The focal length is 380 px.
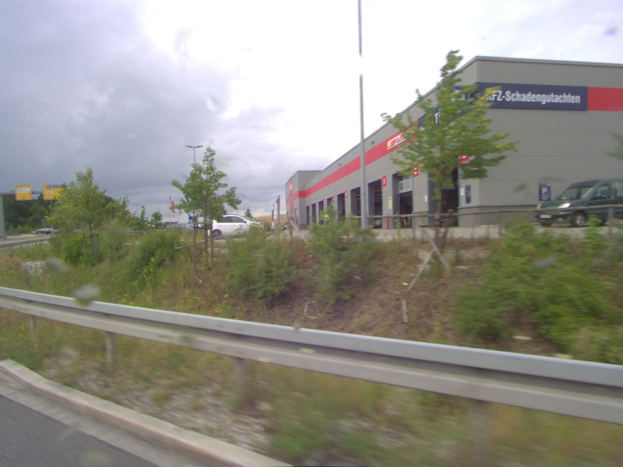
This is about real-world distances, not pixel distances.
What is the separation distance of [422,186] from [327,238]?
42.8 ft

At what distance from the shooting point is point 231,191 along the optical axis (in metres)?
15.1

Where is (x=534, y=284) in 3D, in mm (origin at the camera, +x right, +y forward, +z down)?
(4344, 7395, 963)

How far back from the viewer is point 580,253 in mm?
8140

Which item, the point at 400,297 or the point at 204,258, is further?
the point at 204,258

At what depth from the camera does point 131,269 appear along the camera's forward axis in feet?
54.0

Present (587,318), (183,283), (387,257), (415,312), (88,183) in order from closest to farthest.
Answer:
1. (587,318)
2. (415,312)
3. (387,257)
4. (183,283)
5. (88,183)

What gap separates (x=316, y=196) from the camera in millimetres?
51697

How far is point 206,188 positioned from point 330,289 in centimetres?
596

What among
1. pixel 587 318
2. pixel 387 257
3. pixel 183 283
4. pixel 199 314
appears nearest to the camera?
pixel 587 318

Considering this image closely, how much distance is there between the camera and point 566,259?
724 cm

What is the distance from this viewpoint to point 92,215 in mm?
21362

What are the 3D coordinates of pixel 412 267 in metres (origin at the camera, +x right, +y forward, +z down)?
(2.77, 10.41, 0.89)

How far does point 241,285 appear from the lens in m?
11.9

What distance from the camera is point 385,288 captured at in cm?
1008

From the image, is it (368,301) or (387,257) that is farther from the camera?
(387,257)

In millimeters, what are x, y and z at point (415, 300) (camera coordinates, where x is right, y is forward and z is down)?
(2420, 8880, 1498)

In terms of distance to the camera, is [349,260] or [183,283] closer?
[349,260]

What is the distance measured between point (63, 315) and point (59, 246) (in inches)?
1079

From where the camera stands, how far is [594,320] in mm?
6271

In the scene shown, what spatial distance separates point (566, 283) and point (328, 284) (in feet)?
18.8

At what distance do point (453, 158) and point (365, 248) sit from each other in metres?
3.33

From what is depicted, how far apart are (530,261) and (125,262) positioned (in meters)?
15.4
